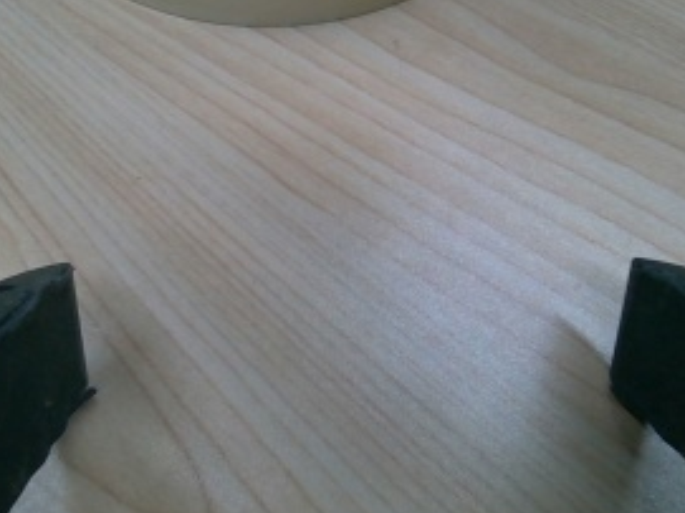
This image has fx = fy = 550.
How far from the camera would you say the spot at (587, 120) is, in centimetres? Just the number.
12.8

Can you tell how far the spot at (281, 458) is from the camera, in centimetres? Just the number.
9.1

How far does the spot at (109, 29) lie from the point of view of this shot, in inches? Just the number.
5.1

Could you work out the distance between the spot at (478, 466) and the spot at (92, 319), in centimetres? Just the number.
7.3

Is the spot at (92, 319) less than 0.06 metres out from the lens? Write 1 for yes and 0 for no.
0

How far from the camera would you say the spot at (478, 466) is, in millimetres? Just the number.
94

